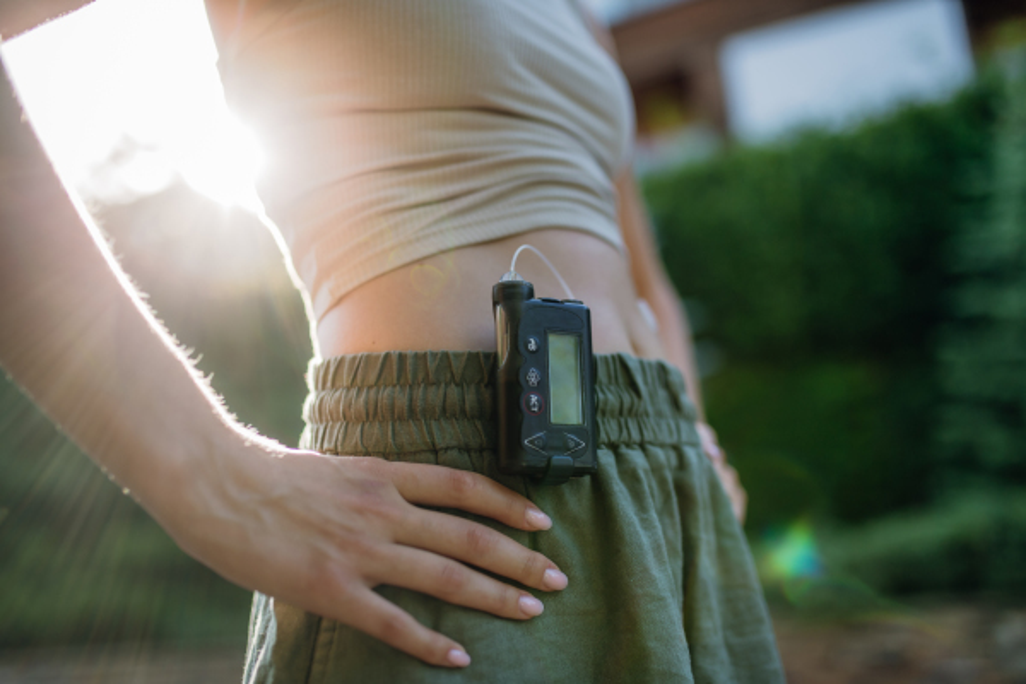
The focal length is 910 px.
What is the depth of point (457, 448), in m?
0.441
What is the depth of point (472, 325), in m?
0.469
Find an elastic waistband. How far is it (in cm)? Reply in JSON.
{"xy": [471, 402], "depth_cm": 44.7}
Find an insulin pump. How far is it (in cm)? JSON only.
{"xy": [544, 382], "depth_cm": 43.6}
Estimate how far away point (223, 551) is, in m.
0.394
